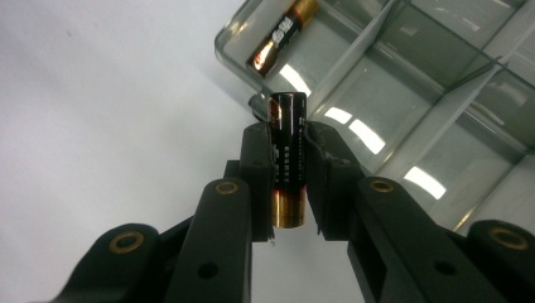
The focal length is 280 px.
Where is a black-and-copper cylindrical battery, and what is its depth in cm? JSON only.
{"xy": [287, 102], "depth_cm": 8.8}
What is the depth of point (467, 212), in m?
0.14
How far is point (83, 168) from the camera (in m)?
0.17
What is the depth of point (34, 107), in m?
0.18
